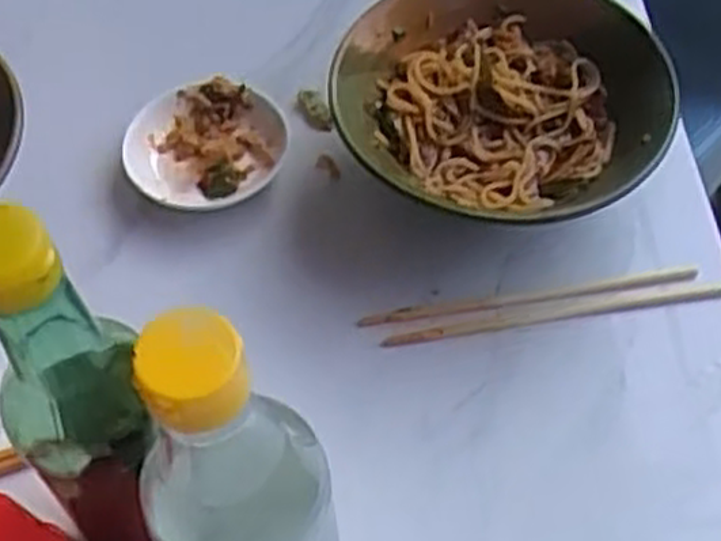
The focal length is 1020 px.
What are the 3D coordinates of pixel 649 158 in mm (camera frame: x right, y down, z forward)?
(156, -60, 544)

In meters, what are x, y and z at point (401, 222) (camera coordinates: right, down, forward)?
(0.024, -0.028, 0.600)

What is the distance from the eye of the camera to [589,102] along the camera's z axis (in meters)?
0.597

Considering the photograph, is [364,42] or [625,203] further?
[364,42]

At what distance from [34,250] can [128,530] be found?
0.205 m

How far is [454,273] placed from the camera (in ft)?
1.906

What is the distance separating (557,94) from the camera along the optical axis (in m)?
0.596

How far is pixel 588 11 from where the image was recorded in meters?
0.619

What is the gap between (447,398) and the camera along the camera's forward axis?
538 millimetres

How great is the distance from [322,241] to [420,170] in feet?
0.230

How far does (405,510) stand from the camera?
50.8cm

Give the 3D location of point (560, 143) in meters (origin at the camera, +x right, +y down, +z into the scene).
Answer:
(0.116, -0.074, 0.589)

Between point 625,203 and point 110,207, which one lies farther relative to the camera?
point 110,207

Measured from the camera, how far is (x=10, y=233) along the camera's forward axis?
12.01 inches

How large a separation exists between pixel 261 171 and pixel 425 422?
0.190 meters

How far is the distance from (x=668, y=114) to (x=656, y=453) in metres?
0.182

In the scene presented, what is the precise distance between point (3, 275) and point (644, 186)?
35.3 centimetres

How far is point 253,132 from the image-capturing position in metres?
0.634

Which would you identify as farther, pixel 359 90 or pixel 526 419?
pixel 359 90

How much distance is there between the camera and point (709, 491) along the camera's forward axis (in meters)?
0.523

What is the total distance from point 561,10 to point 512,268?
16.8cm
